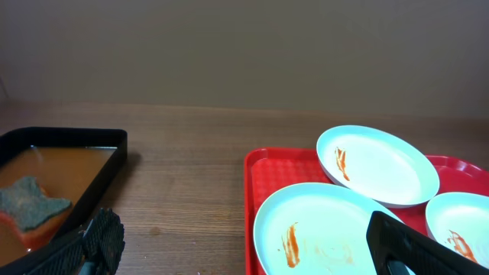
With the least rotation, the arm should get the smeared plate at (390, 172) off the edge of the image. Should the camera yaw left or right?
left
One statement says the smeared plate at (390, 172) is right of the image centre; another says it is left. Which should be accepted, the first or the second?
the first
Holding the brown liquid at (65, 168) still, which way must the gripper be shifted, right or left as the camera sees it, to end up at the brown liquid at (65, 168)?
left
